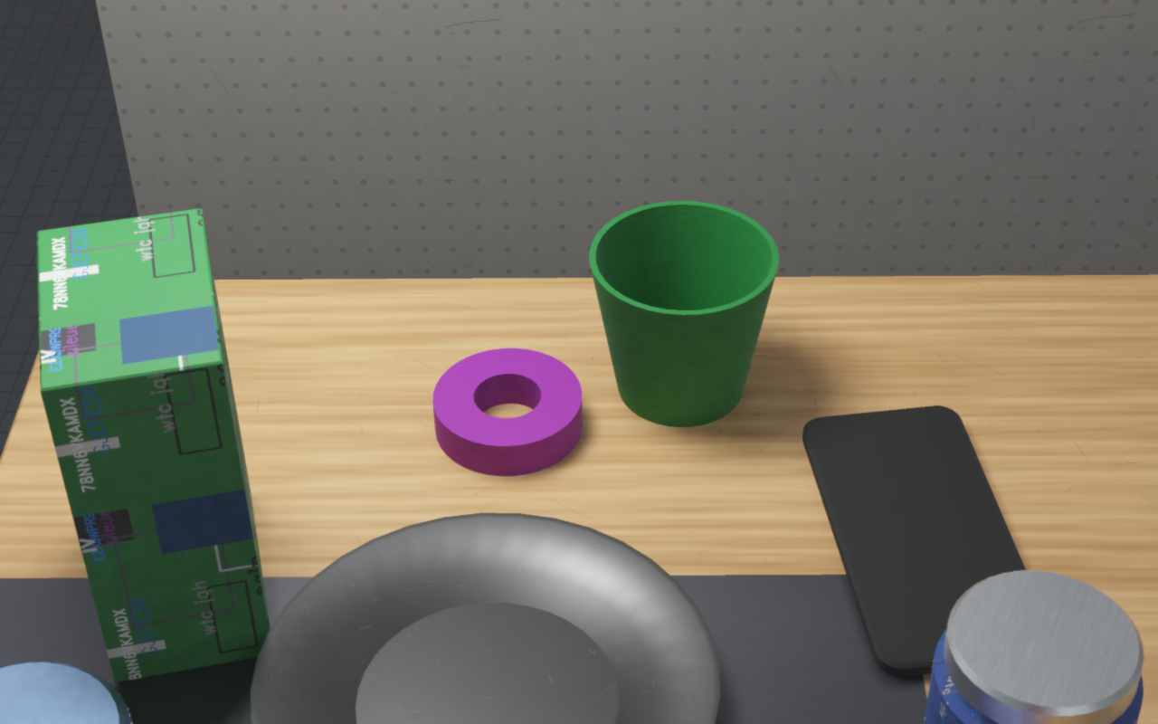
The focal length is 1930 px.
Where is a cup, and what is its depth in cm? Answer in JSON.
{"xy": [682, 274], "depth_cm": 93.9}
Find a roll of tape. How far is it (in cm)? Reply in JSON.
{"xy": [514, 435], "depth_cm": 88.5}
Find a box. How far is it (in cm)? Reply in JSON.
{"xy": [150, 442], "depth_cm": 72.2}
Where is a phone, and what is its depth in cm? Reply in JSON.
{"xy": [907, 523], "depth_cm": 85.2}
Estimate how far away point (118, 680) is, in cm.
79.8
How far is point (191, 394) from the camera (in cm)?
71.2
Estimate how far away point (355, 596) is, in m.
0.817
